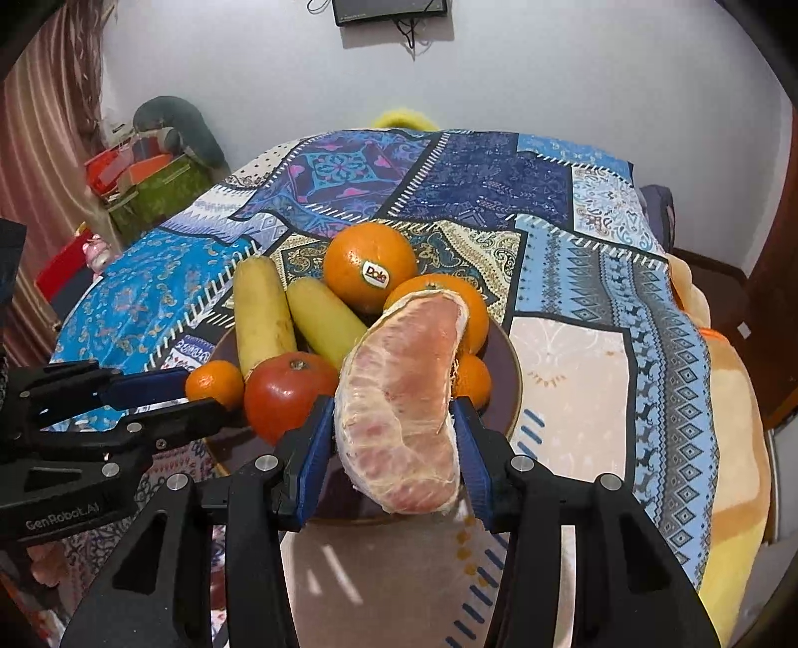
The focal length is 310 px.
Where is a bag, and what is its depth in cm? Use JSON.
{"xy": [150, 180], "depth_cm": 91.9}
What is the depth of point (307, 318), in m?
0.183
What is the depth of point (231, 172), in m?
1.282
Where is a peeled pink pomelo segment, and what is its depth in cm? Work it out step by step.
Position in the image: (399, 349)
Edge pixels: (335, 397), (449, 403)
Size in pixels = sqrt((449 - 335)^2 + (403 - 397)^2) = 114 px
Real size: about 4.3 cm
Distance from the camera = focal length * real size / size in pixels = 310 * 4.3 / 114 = 11.7 cm
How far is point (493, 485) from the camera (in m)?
0.070
